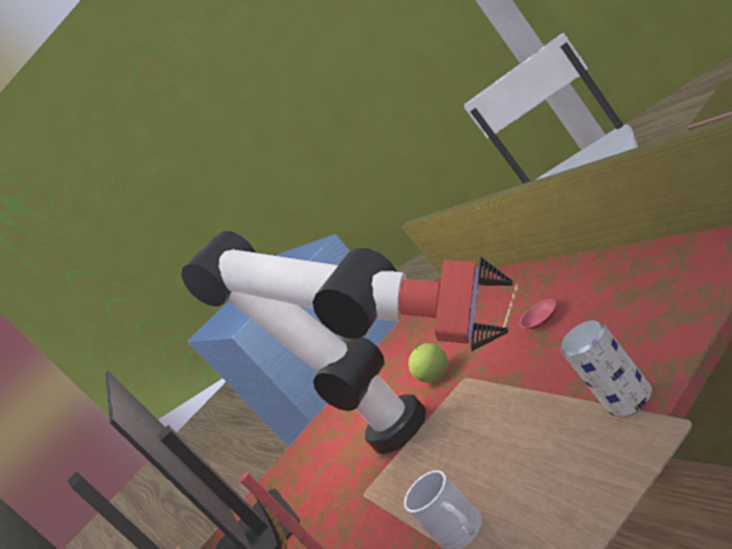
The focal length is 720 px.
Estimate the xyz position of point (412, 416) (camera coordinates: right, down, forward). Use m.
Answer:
(0.083, 0.257, 1.300)

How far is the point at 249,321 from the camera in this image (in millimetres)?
2172

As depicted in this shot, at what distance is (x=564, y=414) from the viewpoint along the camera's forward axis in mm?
1049

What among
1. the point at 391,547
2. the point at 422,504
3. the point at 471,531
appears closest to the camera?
the point at 471,531

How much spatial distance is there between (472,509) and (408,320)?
32.92 inches

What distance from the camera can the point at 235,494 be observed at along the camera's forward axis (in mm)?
1366

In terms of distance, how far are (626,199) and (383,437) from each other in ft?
2.00

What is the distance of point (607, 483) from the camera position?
0.88m

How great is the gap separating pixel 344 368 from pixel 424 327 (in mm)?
458

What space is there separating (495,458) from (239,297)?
51.6 cm

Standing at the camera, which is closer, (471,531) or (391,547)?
(471,531)

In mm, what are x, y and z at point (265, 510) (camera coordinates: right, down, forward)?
(-114, 268, 818)

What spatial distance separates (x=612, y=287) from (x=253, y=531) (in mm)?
826

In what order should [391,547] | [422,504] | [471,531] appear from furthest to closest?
1. [391,547]
2. [422,504]
3. [471,531]

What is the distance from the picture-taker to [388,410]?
1.31 metres

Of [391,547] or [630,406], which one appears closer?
[630,406]

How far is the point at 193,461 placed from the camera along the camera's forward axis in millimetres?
1338

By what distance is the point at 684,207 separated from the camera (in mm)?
1219

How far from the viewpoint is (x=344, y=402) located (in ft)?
4.23

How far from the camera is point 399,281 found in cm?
104.6

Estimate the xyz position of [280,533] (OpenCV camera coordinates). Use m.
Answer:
(-0.099, 0.301, 0.838)

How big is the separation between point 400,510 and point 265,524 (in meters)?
0.37
